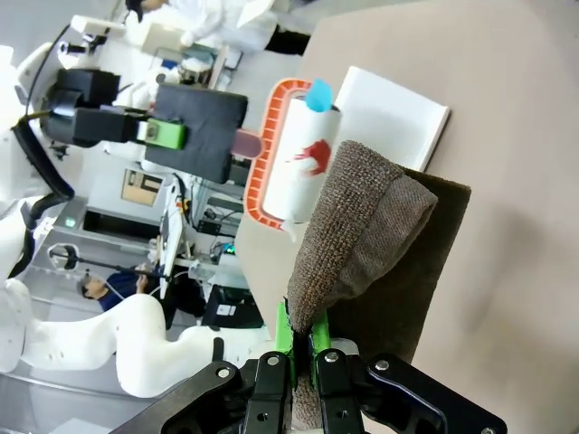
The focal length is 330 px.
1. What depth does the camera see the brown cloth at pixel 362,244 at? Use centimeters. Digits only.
12.1
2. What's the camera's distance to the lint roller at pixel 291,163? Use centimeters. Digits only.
27.5
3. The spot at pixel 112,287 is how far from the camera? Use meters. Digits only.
2.357
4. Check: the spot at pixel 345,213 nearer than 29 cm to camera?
Yes.
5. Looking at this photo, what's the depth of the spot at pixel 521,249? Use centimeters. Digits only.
22.1
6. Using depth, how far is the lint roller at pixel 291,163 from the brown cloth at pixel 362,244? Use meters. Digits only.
0.167
